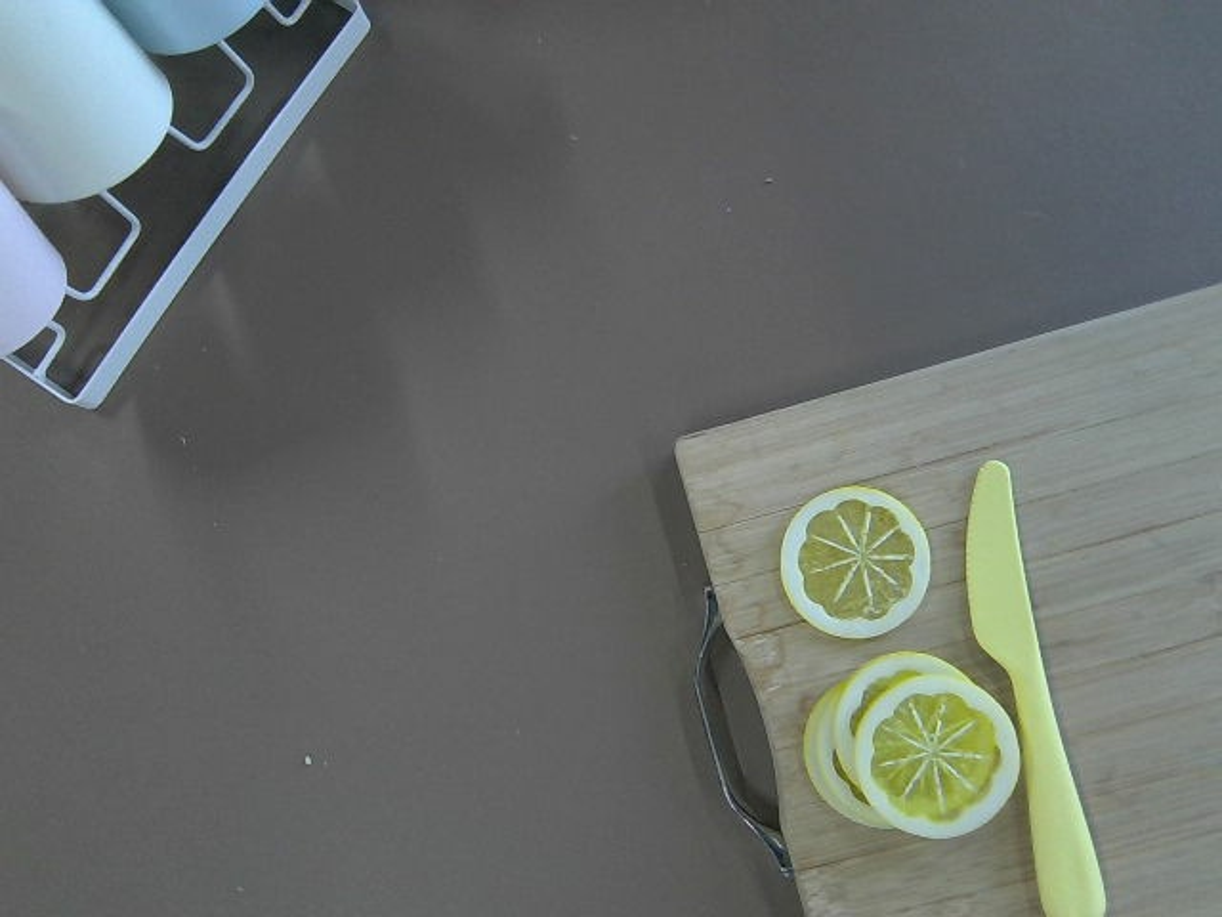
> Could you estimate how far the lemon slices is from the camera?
346 mm.
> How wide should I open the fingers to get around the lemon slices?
58 mm.
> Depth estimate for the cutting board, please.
350 mm.
